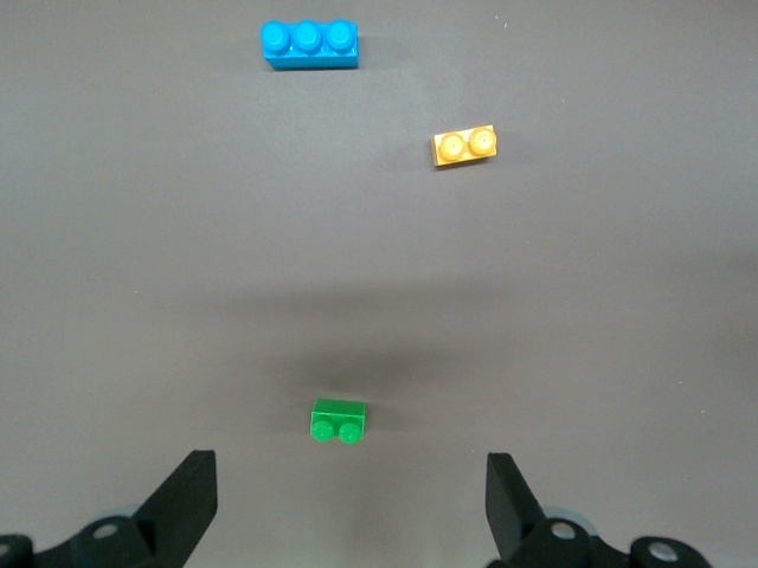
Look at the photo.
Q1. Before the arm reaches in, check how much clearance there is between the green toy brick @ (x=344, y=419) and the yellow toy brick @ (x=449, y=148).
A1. ~0.295 m.

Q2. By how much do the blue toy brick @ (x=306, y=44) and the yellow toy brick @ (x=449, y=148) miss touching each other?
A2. ~0.107 m.

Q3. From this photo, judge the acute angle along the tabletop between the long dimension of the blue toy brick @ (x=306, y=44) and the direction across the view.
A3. ~1 deg.

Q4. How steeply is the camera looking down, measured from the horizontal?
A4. ~78 deg.

